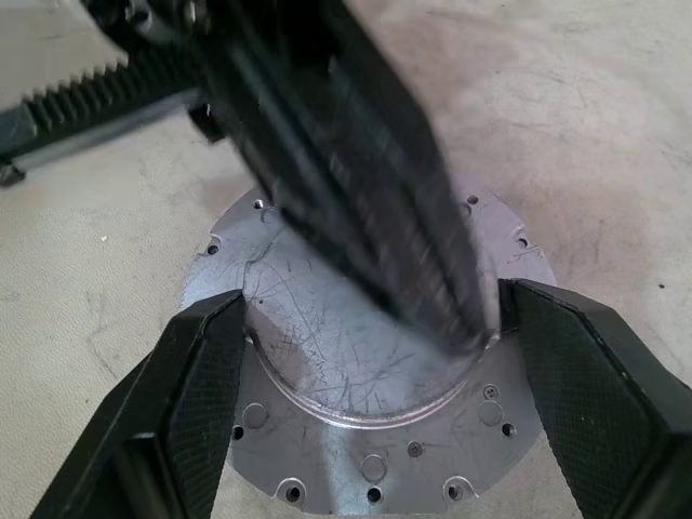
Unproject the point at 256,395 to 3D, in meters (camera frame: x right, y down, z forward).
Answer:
(-0.019, 0.031, 0.097)

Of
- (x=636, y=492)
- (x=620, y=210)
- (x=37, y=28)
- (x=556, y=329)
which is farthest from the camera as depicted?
(x=37, y=28)

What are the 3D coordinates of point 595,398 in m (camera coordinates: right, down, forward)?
(0.040, 0.022, 0.068)

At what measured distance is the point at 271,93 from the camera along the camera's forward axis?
0.073 m

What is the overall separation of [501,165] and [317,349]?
0.106m

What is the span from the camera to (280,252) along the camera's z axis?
109 mm

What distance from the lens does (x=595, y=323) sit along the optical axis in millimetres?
71

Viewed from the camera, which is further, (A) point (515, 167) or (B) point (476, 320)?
(A) point (515, 167)

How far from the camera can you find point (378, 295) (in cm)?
7.5

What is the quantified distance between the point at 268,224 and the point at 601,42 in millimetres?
169

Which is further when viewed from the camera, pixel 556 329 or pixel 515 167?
pixel 515 167

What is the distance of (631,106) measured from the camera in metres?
0.167

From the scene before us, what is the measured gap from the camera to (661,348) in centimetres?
13.2

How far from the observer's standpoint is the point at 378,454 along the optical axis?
90 mm

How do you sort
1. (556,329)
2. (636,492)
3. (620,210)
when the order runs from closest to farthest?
(636,492) < (556,329) < (620,210)

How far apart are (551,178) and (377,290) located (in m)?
0.115

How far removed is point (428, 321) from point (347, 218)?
22mm

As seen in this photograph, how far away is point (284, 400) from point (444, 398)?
35 mm

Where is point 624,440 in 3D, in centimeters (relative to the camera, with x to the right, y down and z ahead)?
(4.1, 2.6, 6.1)

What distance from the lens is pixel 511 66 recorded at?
0.178m

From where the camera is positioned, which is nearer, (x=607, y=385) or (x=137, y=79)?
(x=607, y=385)

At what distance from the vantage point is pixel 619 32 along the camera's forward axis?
0.182m

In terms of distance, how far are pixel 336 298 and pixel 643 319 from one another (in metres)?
0.104
